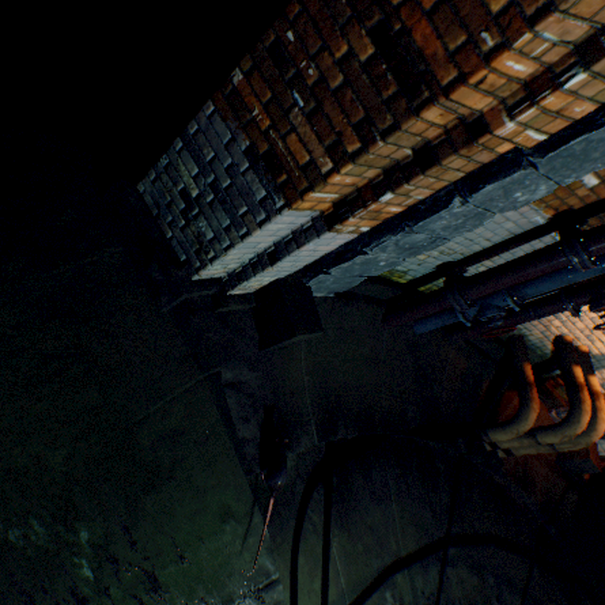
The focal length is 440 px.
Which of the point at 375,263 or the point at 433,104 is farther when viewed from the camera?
the point at 375,263

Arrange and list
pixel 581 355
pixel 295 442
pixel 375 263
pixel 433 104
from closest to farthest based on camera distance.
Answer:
pixel 433 104 → pixel 375 263 → pixel 295 442 → pixel 581 355

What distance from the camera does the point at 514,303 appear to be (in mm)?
4564

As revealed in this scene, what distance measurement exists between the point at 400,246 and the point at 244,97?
1570 millimetres

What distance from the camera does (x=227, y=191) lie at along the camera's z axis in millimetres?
2737

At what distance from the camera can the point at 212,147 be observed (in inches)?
105

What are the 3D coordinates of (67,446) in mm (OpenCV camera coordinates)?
(-1565, 954, 2759)

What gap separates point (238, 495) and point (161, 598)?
819mm

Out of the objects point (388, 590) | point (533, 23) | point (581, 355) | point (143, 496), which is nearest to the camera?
point (533, 23)

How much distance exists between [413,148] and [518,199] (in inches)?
40.8

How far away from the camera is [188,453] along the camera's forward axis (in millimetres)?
3219

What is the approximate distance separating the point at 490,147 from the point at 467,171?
25 cm

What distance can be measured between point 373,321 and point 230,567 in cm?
268

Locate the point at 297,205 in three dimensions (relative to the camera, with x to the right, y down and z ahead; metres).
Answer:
(-0.04, -0.57, 2.54)

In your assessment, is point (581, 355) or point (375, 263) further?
point (581, 355)

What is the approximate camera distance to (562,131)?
241cm

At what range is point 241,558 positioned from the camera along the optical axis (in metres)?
3.25

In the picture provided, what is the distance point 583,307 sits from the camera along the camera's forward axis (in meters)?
5.51

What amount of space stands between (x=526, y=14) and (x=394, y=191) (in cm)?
97

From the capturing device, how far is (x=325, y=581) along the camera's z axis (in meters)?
3.66

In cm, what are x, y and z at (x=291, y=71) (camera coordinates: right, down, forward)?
(-6, -120, 222)

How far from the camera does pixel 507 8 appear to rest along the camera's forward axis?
1.65m

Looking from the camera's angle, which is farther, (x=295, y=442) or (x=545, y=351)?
(x=545, y=351)
